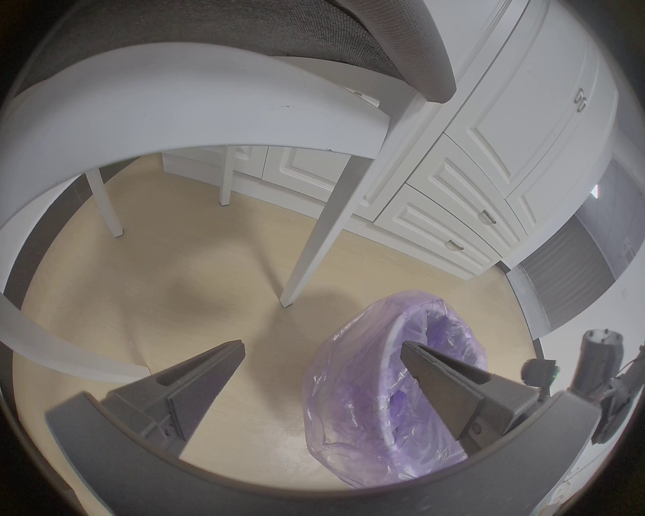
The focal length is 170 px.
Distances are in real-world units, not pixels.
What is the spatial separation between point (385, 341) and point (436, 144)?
1.654 ft

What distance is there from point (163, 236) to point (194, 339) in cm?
28.3

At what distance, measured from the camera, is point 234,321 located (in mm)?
325

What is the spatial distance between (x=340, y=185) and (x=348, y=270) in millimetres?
391

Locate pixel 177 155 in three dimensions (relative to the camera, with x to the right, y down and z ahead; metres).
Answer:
(-0.474, -0.339, 0.413)

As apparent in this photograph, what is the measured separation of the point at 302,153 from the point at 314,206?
0.625ft

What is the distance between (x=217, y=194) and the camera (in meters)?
0.510

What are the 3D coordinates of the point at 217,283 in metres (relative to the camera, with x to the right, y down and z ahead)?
(-0.235, 0.057, 0.355)

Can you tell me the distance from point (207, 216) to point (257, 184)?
7.39 inches

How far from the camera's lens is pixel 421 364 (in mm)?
71

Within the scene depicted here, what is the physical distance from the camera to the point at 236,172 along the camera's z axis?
485 mm

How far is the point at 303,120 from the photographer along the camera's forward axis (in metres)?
0.072

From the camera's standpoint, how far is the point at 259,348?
314 mm

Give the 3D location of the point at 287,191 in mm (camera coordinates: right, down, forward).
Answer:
(-111, -219, 541)

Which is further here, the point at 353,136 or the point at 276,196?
the point at 276,196

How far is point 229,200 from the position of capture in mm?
493

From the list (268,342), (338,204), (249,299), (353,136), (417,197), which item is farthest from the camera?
(417,197)

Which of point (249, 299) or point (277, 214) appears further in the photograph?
point (277, 214)

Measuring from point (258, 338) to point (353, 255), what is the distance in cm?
39.7

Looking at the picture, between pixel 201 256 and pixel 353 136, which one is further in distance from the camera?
pixel 201 256

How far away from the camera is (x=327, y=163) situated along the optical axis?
17.81 inches

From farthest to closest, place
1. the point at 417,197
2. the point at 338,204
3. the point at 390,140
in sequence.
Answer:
the point at 417,197 > the point at 338,204 > the point at 390,140

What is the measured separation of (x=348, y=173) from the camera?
0.528 ft
